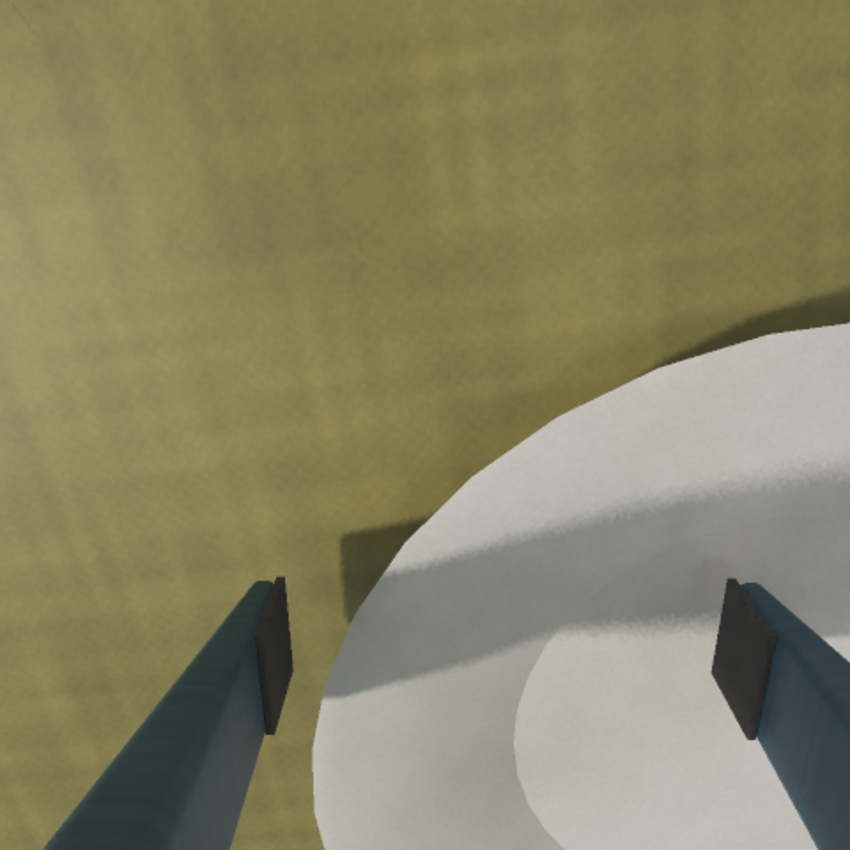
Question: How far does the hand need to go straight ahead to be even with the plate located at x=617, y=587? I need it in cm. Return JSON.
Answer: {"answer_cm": 0.7}

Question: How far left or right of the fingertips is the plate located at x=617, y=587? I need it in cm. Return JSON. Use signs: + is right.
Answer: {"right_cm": 1.9}

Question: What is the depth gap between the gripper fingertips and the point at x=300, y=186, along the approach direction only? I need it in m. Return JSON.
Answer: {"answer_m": 0.009}

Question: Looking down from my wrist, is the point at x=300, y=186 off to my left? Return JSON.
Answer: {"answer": true}

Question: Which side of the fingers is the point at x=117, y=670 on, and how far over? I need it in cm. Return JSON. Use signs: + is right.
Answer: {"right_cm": -6.8}

